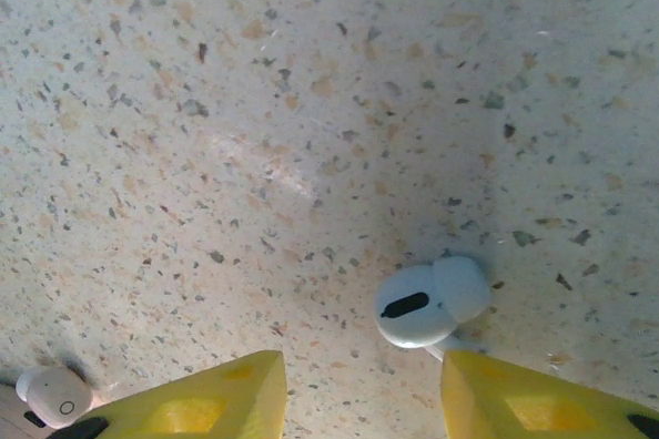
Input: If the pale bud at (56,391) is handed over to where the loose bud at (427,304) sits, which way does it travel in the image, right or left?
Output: Right
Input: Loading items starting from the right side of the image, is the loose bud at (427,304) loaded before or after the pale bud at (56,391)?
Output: Before
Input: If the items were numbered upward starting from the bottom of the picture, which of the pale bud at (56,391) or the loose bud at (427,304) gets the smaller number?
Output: The pale bud
